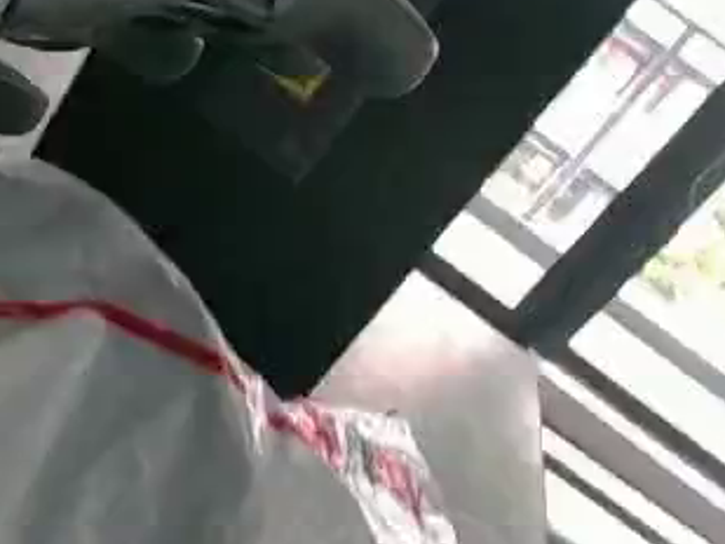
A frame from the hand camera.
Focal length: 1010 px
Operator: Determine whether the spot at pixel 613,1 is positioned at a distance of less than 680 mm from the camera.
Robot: Yep.
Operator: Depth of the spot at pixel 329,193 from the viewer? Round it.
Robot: Around 34 cm.
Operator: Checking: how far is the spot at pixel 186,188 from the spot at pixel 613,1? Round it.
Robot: Around 15 cm.
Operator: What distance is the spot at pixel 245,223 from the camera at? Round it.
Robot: Around 35 cm.
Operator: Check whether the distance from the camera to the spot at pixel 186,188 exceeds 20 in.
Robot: Nope.
